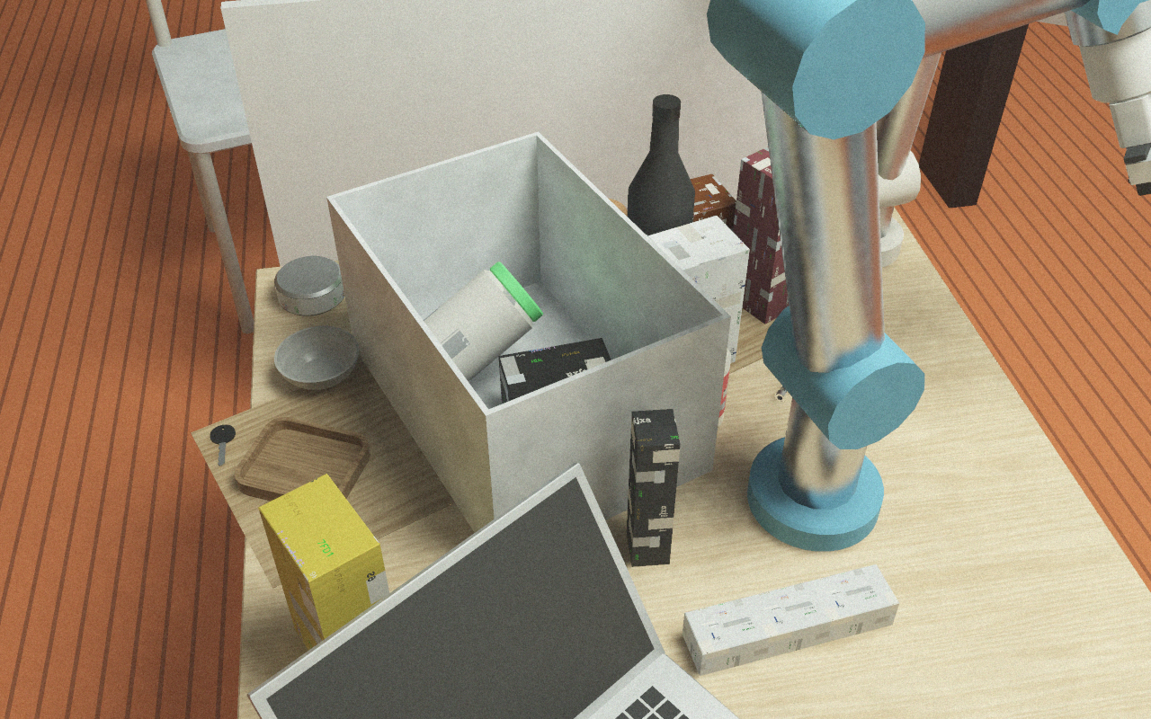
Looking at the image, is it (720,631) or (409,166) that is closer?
(720,631)

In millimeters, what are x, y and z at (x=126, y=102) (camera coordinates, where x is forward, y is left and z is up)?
(2998, 1193, 682)

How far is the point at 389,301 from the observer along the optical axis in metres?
1.132

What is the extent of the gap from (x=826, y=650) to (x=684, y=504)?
21.3 centimetres

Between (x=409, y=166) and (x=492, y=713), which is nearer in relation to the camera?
(x=492, y=713)

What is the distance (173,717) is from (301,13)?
1.045 metres

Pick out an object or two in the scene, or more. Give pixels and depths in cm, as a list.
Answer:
- can (309, 286): 139.7 cm
- box (789, 619): 103.8 cm

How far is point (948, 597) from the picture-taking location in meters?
1.099

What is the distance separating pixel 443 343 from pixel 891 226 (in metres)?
0.640

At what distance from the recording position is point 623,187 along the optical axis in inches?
72.69

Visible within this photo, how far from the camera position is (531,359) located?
1242 millimetres

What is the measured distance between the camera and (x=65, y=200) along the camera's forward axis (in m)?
2.669

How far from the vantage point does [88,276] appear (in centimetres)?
246.1

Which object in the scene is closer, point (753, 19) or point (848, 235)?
point (753, 19)

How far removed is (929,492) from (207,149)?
4.656 ft

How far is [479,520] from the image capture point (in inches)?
44.19

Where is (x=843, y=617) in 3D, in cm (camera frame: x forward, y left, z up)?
(104.0, -24.7, -23.8)

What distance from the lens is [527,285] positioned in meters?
1.445
